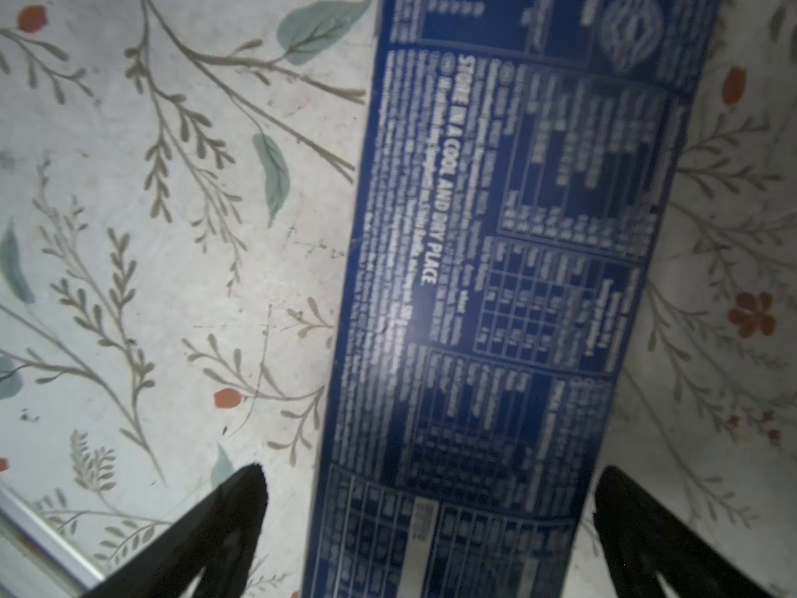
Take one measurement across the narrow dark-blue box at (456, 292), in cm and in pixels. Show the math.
Physical span ≈ 6.5 cm
Opposite edges: (346, 277), (634, 317)
Span in the image = √((634 - 346)² + (317 - 277)²) = 291 px
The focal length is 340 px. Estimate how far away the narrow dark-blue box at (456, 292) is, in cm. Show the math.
Distance = focal length · physical span / span in the image = 340 · 6.5 / 291 = 7.6 cm
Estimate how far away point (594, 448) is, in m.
0.079
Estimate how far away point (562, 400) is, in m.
0.075
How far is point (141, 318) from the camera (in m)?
0.119
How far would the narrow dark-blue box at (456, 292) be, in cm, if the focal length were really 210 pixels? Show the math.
Distance = focal length · physical span / span in the image = 210 · 6.5 / 291 = 4.7 cm
